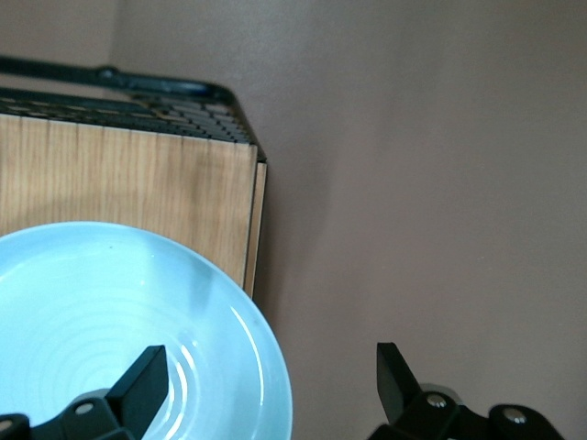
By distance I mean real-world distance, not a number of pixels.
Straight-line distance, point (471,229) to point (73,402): 347 millimeters.
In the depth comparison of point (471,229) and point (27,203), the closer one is point (27,203).
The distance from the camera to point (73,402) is 105 millimeters.
